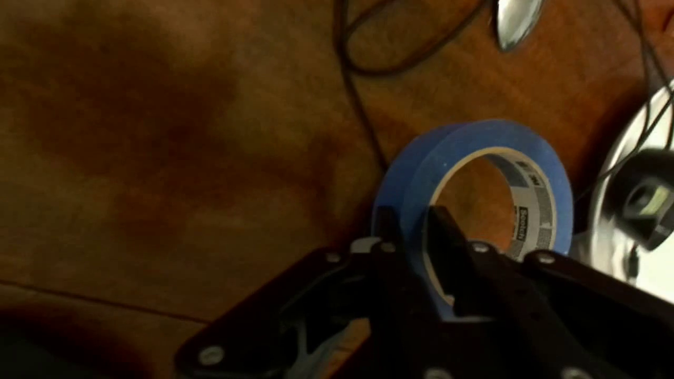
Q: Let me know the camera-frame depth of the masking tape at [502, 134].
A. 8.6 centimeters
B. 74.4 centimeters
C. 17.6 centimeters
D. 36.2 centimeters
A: C
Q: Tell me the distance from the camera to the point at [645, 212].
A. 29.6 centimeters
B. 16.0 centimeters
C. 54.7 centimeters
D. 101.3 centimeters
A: A
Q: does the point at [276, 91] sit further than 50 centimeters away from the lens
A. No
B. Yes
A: A
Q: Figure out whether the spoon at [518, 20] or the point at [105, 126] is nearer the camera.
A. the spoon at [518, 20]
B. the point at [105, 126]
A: B
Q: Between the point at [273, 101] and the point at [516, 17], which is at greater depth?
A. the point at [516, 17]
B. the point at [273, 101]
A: A
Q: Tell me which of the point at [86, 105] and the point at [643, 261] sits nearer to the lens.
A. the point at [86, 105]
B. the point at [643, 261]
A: A
